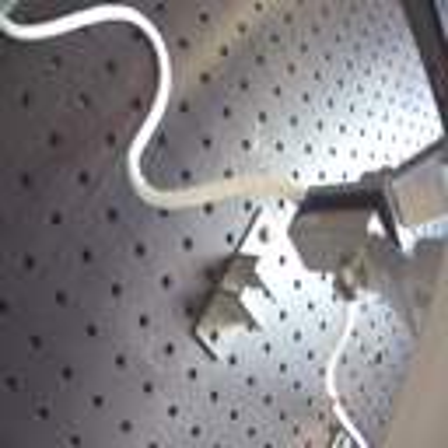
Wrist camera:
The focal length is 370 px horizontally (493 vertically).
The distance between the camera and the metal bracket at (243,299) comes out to 24 centimetres.
